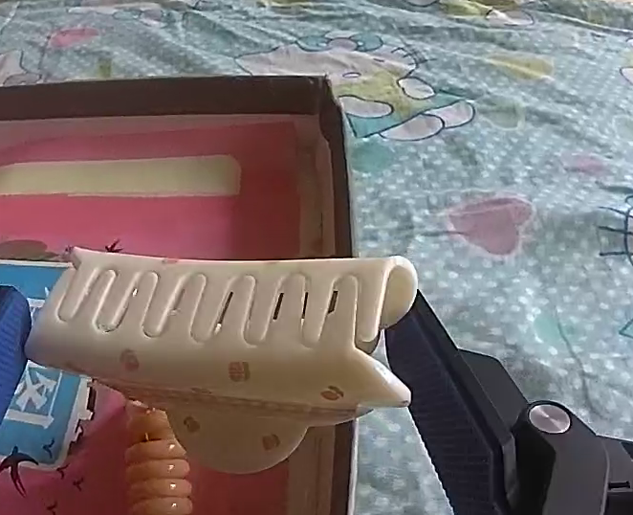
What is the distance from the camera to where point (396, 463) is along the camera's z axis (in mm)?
167

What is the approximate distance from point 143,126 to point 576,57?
0.248 m

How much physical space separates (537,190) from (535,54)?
0.401ft

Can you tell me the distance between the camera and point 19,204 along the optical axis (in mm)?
237

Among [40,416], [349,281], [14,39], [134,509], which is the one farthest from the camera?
[14,39]

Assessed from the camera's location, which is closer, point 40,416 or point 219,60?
point 40,416

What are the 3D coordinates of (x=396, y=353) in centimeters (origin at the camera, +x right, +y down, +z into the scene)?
(1.5, 1.9, 11.1)

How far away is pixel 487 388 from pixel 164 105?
0.201 m

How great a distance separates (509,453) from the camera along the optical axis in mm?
80

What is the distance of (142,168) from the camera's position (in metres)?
0.250

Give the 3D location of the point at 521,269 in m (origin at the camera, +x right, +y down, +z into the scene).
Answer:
(0.077, 0.007, 0.210)

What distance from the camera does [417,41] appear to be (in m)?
0.327

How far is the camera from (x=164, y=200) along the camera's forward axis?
239 mm

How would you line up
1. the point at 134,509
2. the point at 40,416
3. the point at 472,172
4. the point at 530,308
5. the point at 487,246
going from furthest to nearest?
the point at 472,172, the point at 487,246, the point at 530,308, the point at 40,416, the point at 134,509

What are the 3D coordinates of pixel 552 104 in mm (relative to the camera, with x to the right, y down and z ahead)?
(125, -73, 281)

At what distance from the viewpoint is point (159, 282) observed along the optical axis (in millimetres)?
106

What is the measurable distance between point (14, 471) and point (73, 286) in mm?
92

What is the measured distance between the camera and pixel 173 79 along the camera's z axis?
0.239 metres

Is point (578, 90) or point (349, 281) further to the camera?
point (578, 90)

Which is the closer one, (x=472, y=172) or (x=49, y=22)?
(x=472, y=172)

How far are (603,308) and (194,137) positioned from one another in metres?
0.184

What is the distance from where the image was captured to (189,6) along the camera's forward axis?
36.1 centimetres

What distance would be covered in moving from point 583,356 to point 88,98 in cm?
22.9
